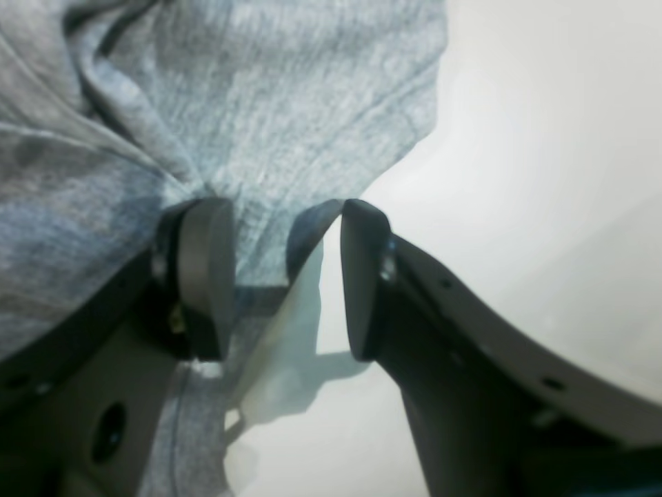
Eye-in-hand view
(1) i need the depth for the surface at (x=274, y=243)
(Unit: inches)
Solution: Estimated at 4.8 inches.
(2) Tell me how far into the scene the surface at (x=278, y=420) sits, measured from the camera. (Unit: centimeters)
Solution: I'd estimate 15.9 centimeters.
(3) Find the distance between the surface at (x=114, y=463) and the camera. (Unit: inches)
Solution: Roughly 2.6 inches.
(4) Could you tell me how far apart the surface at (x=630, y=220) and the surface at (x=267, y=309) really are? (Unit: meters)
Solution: It comes to 0.200 meters.
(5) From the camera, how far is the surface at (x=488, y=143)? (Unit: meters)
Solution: It's roughly 0.154 meters from the lens.
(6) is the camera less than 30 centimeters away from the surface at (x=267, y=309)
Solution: yes
